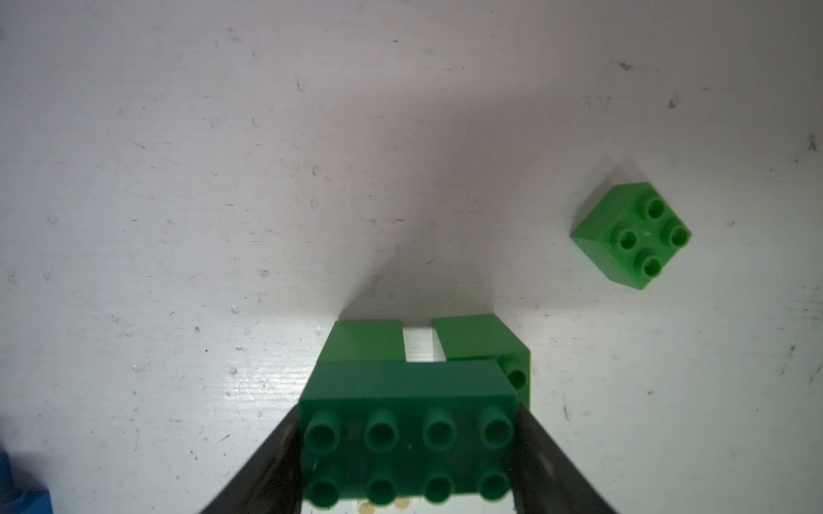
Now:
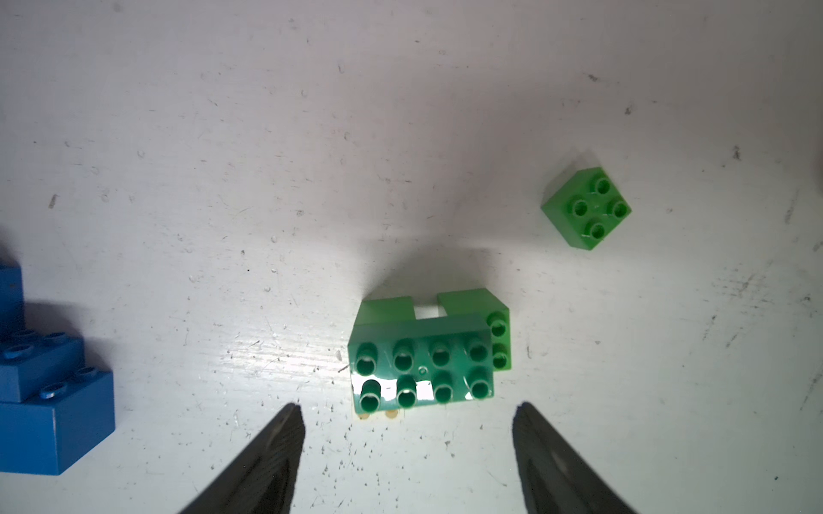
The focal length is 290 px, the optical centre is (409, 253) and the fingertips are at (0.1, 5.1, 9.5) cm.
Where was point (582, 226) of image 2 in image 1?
[631, 260]
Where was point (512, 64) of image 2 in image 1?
[520, 59]
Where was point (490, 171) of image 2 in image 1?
[503, 196]
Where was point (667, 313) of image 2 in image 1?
[735, 349]
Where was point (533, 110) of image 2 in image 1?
[551, 115]
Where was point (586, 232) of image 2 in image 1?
[636, 268]
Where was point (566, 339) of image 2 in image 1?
[611, 392]
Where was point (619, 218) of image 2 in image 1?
[677, 247]
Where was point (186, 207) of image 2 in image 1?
[118, 281]
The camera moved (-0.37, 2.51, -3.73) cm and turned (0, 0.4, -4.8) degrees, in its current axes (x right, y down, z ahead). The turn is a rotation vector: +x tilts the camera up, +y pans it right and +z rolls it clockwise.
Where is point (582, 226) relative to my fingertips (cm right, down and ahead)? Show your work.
Same point in image 1: (631, 260)
Lens distortion: small
Without the rotation = (631, 260) rotated by (0, -0.4, 4.8) degrees = (626, 278)
Parallax in y = 278 − 226 = 52 px
Pixels from centre = 278 − 253 = 25 px
Depth = (focal length × move down − pixels from centre × move ahead) ÷ parallax = (290 × 2.51 − 25 × (-3.73)) ÷ 52 = (727.9 − (-93.25)) ÷ 52 = 821.15 ÷ 52 = 15.8 cm
Right of the camera = (x − centre x) × depth ÷ focal length = (582 − 409) × 15.8 ÷ 290 = 9.4 cm
Down from the camera = (y − centre y) × depth ÷ focal length = (226 − 253) × 15.8 ÷ 290 = -1.5 cm
From the fingertips = (right, down, depth) − fingertips = (9.4, -1.5, 15.8) − (0.1, 5.1, 9.5) = (9.3, -6.6, 6.3) cm
Between the fingers? no
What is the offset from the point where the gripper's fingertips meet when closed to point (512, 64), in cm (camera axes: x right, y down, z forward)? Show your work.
Same point in image 1: (520, 59)
Lens distortion: small
Without the rotation = (520, 59) rotated by (0, -0.4, 4.8) degrees = (533, 69)
Parallax in x = 533 − 512 = 21 px
Pixels from centre = 533 − 409 = 124 px
Depth = (focal length × move right − pixels from centre × move ahead) ÷ parallax = (290 × (-0.37) − 124 × (-3.73)) ÷ 21 = (-107.3 − (-462.52)) ÷ 21 = 355.22 ÷ 21 = 16.9 cm
Right of the camera ≈ 6.0 cm
Down from the camera ≈ -10.3 cm
From the fingertips = (right, down, depth) − fingertips = (6.0, -10.3, 16.9) − (0.1, 5.1, 9.5) = (5.9, -15.4, 7.4) cm
Between the fingers? no
